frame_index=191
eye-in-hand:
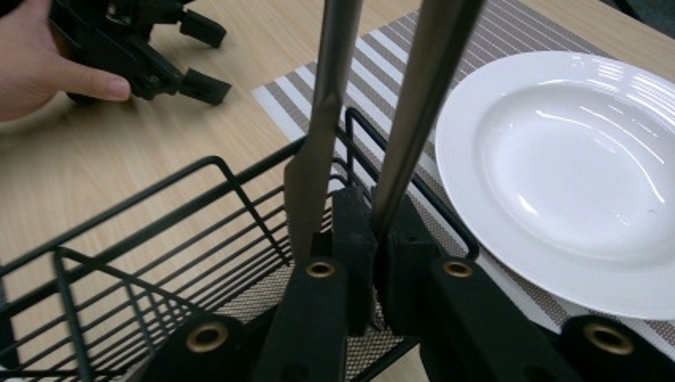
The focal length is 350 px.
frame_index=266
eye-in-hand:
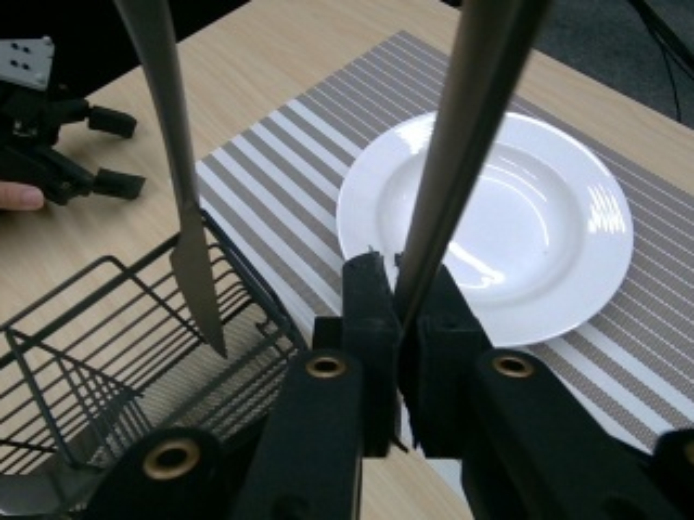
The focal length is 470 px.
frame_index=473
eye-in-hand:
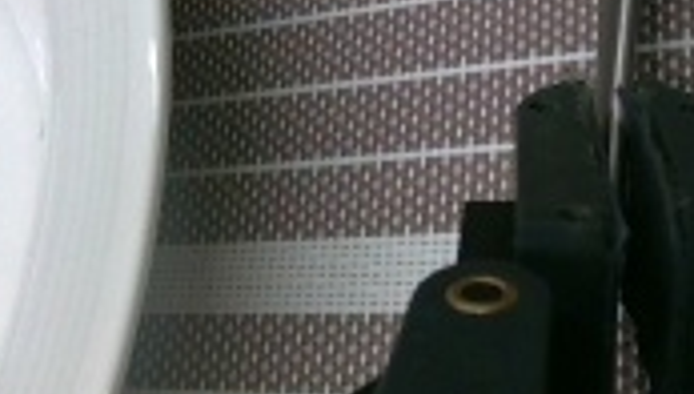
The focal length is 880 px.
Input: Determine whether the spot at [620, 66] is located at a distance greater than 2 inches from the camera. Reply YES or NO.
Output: YES
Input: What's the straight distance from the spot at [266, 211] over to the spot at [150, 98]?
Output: 1.5 inches
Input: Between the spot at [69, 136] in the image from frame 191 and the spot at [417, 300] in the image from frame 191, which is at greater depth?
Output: The spot at [69, 136] in the image from frame 191
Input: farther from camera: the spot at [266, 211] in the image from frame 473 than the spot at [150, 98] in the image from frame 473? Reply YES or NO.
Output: YES
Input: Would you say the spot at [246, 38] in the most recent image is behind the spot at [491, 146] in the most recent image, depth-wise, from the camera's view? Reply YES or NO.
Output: YES
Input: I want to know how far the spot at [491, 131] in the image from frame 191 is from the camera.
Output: 10.8 inches
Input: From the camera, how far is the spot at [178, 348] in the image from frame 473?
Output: 6.0 inches
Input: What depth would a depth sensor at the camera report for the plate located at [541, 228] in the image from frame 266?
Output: 14.3 inches
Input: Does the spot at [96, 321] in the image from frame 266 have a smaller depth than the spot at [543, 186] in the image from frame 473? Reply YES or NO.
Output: NO
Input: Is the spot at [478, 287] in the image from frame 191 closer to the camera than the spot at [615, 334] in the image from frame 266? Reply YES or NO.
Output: YES
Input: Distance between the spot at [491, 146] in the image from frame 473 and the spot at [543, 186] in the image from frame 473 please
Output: 1.9 inches
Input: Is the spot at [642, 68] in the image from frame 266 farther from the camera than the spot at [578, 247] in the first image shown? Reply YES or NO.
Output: YES
